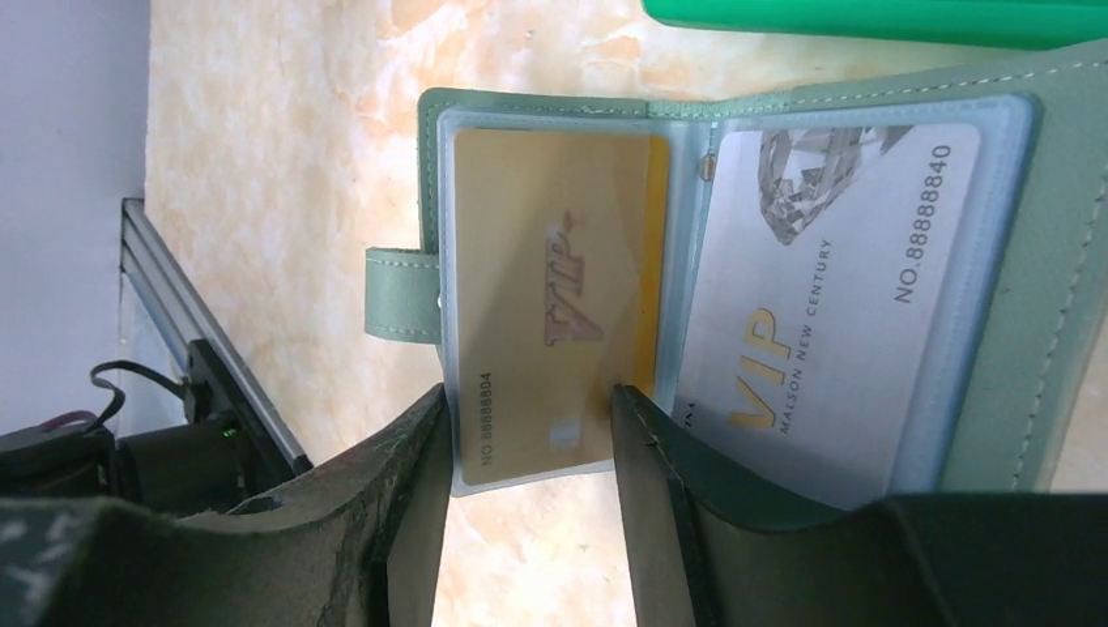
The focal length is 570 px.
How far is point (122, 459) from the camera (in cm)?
29.8
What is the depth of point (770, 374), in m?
0.111
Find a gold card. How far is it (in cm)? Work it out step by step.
Pixel: (559, 192)
Edge pixels: (545, 472), (562, 132)
Size in pixels = sqrt((562 - 545)**2 + (472 - 132)**2) = 340 px
Real size ~ 8.2 cm
Distance from the camera = focal length * real size / size in pixels = 570 * 8.2 / 340 = 13.7 cm
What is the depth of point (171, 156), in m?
0.416
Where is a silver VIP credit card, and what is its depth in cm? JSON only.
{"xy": [860, 208], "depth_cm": 9.5}
